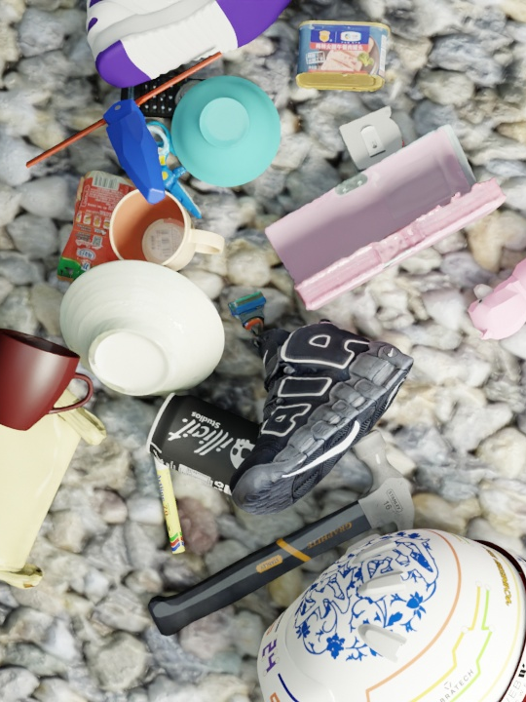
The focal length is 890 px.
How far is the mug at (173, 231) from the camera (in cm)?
95.4
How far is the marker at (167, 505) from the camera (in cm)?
98.9
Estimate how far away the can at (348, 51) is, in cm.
97.0
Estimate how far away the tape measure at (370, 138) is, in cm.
97.9
